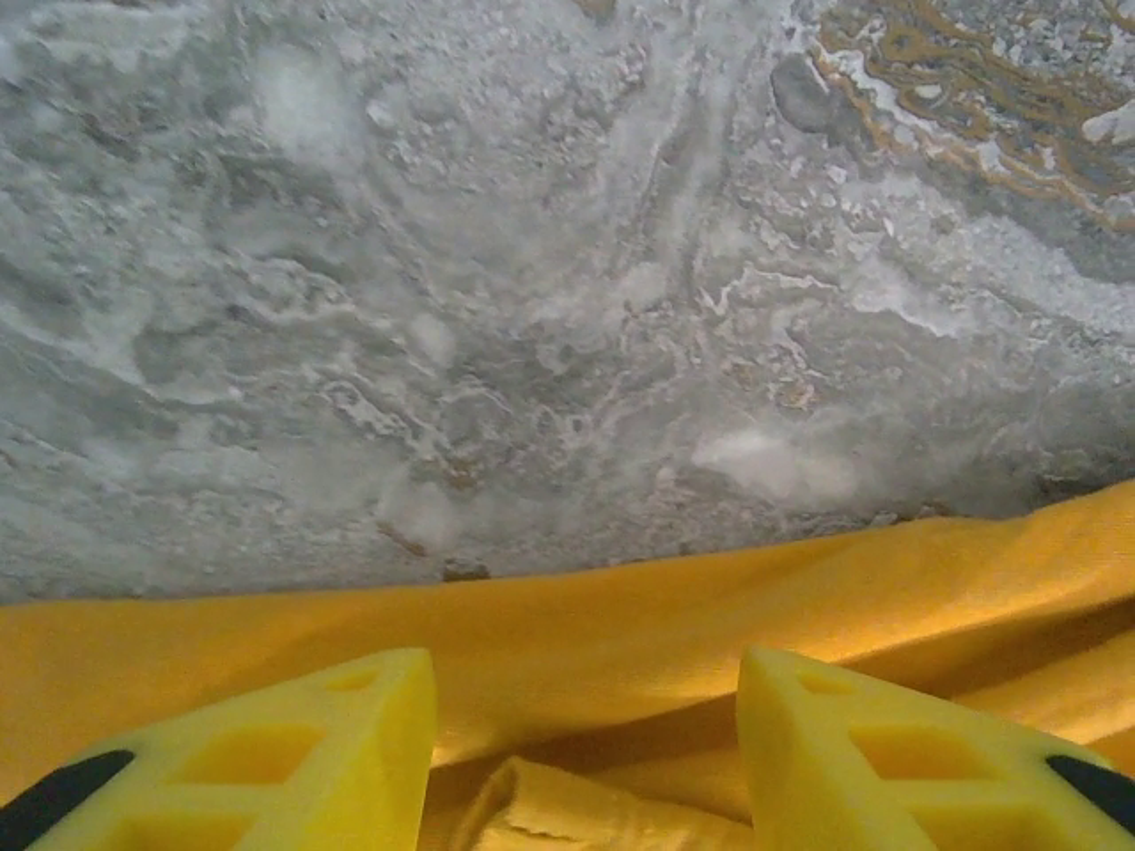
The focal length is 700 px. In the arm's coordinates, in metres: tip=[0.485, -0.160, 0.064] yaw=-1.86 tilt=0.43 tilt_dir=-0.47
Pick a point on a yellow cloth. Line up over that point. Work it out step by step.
Yellow cloth: pixel (596, 674)
Spot straight below the gripper: (573, 626)
Error right in the image ≈ 0.004 m
Error up in the image ≈ -0.005 m
Image right, in the arm's axes = (cos(yaw), sin(yaw)) = (cos(-1.86), sin(-1.86)) = (-0.285, -0.958)
Image up, in the arm's axes = (-sin(yaw), cos(yaw)) = (0.958, -0.285)
Move = error right * image right + error up * image up = 0.004 * (-0.285, -0.958) + (-0.005) * (0.958, -0.285) = (-0.006, -0.002) m
New position = tip + move = (0.485, -0.160) + (-0.006, -0.002) = (0.479, -0.162) m
Length of the move = sqrt((-0.006)^2 + (-0.002)^2) = 0.006 m
Lined up before the move (within 0.02 m)? 0.006 < 0.02, so yes
